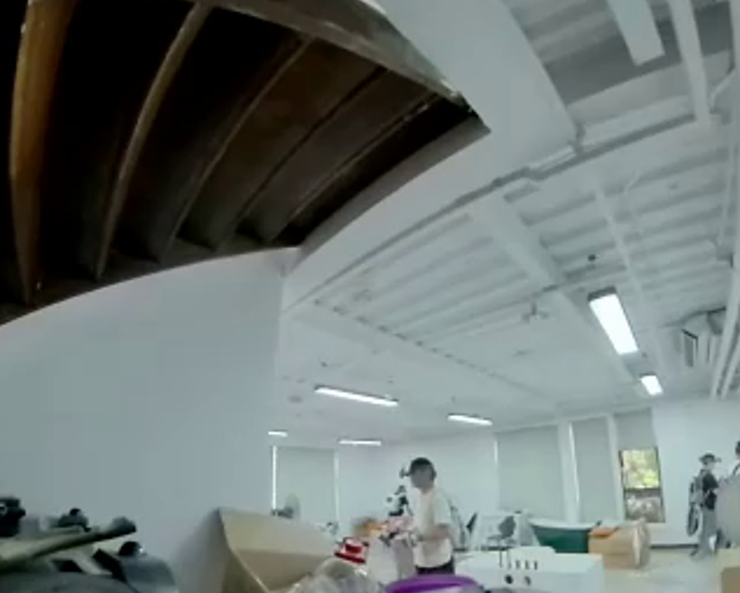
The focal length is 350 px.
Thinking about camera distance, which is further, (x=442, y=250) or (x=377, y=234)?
(x=442, y=250)

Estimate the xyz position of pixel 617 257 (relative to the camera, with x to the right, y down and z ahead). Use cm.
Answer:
(156.8, -35.3, 200.5)

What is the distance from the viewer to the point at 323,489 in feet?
17.731

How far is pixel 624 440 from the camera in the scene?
394.6 cm

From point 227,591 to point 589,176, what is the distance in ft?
7.046

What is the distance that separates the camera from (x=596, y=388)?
4.373 m

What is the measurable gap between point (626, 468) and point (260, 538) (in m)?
5.034

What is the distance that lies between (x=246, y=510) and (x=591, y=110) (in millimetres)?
2152

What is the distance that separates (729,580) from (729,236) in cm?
235.1

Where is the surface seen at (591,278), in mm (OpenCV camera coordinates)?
(1376, -188, 2008)

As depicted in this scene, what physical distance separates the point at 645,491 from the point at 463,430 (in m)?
3.229

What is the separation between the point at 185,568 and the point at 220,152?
4.907ft

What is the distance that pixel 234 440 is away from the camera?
158.8 centimetres

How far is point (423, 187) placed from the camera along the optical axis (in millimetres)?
1516

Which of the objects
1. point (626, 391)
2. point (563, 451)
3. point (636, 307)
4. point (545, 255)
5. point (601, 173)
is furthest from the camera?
point (563, 451)

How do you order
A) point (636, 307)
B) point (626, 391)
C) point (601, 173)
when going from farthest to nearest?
point (626, 391) → point (636, 307) → point (601, 173)

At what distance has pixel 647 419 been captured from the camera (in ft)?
12.495

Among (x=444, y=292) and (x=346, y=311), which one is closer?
(x=444, y=292)

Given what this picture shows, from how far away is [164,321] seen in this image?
5.098ft

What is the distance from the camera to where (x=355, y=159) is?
1.456m

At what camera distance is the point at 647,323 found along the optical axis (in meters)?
2.465

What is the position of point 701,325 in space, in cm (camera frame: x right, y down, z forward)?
(291.3, 4.7, 230.9)

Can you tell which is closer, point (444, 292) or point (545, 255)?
point (545, 255)
